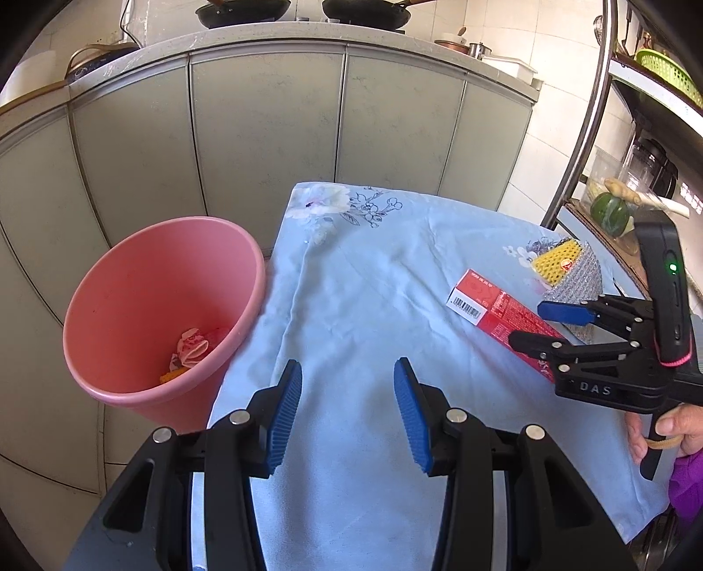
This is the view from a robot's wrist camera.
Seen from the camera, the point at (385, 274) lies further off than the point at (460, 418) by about 175 millimetres.
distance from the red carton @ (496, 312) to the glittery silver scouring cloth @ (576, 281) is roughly 154 millimetres
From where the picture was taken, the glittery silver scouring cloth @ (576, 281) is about 237 millimetres away.
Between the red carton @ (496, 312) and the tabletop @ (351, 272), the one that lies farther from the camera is the tabletop.
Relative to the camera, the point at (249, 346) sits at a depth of 178 millimetres.
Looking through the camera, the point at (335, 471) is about 134 millimetres away.
